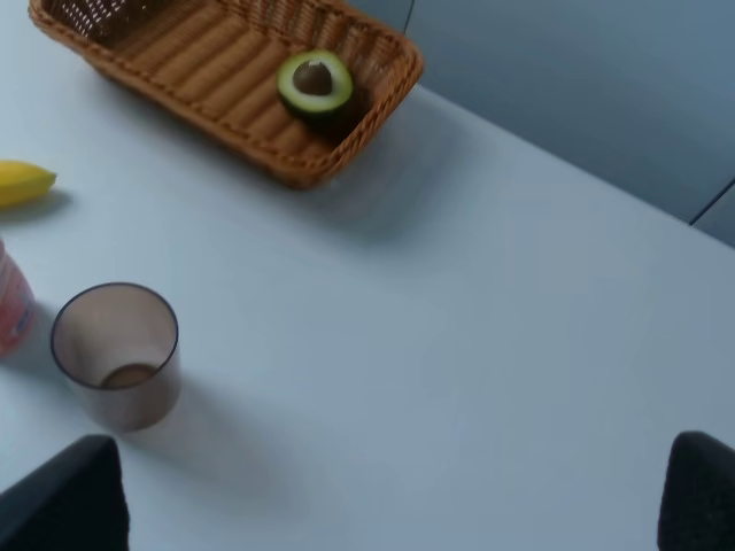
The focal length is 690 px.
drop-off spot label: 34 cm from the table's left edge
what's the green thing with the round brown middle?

half an avocado

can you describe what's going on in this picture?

a white table is seen from above, with a brown woven basket near the top holding a halved avocado. a see-through brownish cup, part of a pinkish item and the tip of something yellow are on the left. two dark gripper fingers poke in at the bottom corners.

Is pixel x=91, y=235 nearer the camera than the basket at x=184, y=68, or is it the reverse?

pixel x=91, y=235

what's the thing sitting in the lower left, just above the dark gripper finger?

a see-through brownish cup

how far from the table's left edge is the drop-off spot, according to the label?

the label says it's 34 cm from the left edge.

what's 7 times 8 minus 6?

50

